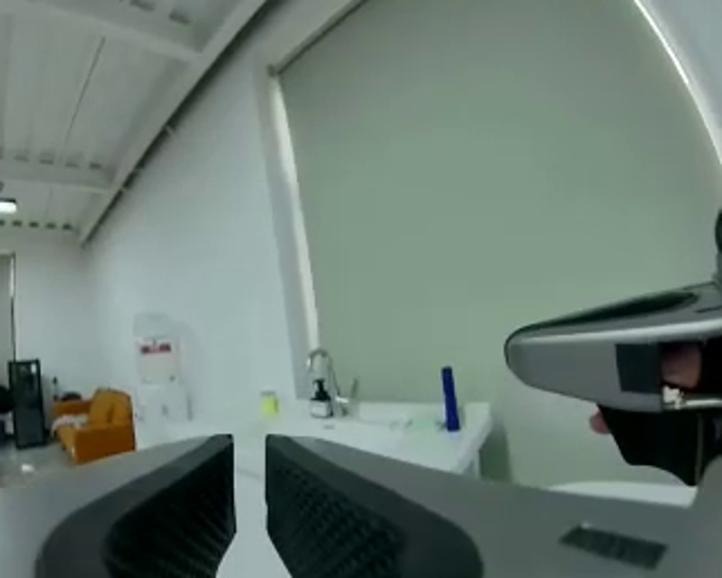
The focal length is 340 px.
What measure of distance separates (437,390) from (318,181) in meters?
1.030

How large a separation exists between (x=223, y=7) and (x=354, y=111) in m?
1.029

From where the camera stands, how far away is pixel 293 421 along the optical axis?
4.117ft

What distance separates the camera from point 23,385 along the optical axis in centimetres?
254.7

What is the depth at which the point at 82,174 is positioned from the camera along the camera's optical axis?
234.5 cm

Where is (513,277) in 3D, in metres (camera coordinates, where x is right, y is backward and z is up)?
(0.491, -1.115, 0.032)

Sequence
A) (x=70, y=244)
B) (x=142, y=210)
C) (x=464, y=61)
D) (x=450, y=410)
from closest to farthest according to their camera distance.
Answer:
(x=450, y=410)
(x=464, y=61)
(x=142, y=210)
(x=70, y=244)

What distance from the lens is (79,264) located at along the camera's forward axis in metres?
3.306

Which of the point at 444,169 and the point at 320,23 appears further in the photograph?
the point at 320,23

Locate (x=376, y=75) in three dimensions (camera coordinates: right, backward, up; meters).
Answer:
(0.114, -1.348, 0.909)

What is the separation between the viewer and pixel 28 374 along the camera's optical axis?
2.612m

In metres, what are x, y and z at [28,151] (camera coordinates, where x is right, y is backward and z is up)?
(-2.735, -1.823, 1.205)

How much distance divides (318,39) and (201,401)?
7.127ft

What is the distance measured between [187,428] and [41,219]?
3900 mm

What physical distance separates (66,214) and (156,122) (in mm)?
2440

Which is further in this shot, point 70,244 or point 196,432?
point 70,244

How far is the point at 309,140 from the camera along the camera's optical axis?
1.577m

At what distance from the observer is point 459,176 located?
1197mm

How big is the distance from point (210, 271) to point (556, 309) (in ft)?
5.381

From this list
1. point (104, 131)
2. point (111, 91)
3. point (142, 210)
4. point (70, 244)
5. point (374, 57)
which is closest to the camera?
point (374, 57)

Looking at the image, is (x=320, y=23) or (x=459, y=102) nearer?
(x=459, y=102)

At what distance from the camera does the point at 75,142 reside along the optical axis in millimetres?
1999

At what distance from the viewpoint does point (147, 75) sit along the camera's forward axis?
1.687 metres
